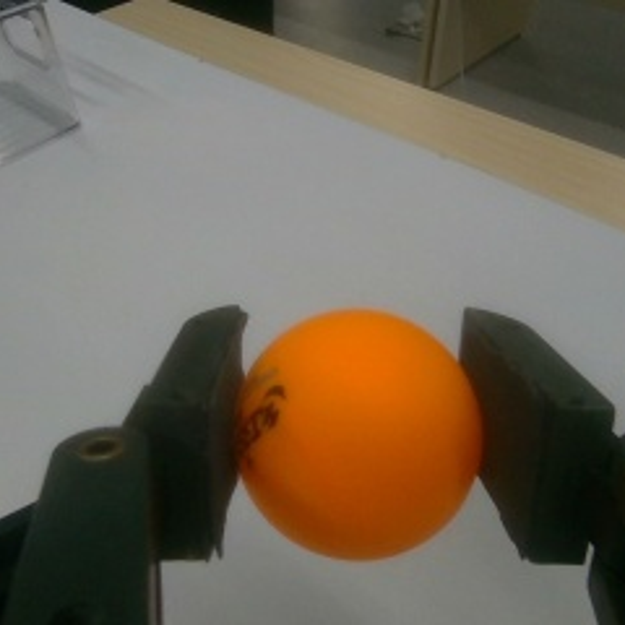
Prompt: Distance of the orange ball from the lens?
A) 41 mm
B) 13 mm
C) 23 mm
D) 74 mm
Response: D

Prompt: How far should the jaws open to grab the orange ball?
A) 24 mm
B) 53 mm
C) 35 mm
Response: C

